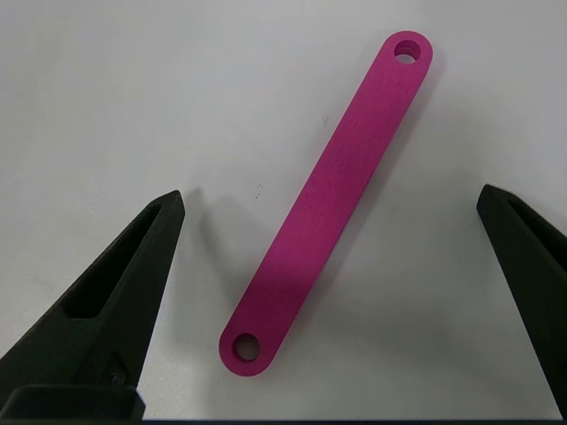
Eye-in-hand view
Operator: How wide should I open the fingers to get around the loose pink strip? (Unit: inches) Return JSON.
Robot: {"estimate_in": 0.7}
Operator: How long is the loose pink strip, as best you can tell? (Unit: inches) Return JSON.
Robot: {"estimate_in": 5.1}
